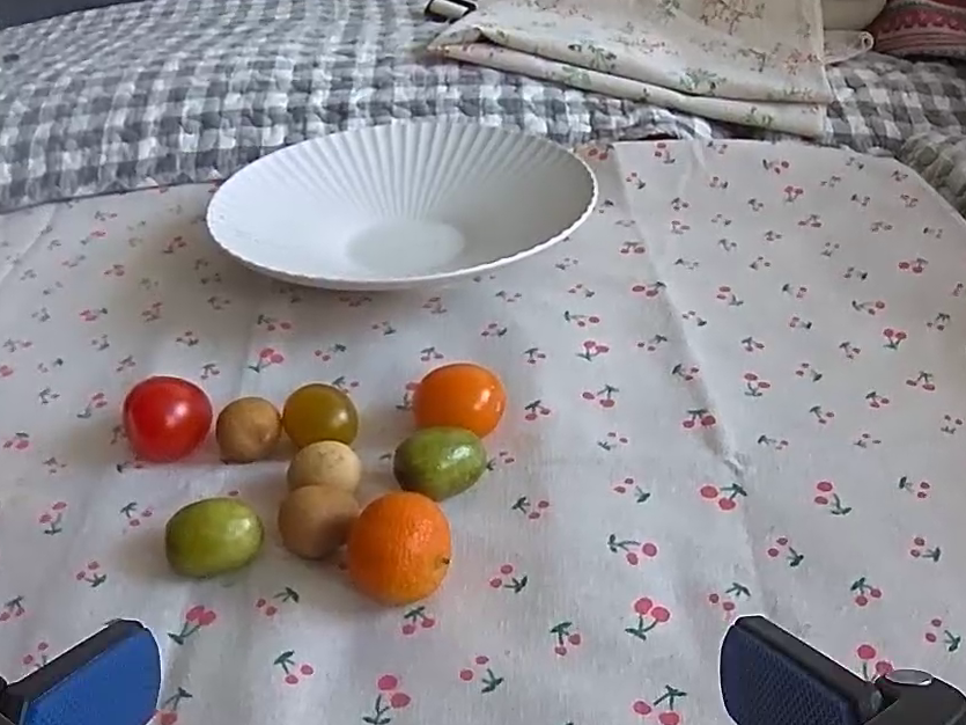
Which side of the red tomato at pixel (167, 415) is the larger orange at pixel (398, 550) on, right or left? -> right
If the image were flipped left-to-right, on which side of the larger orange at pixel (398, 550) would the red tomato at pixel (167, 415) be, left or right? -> right
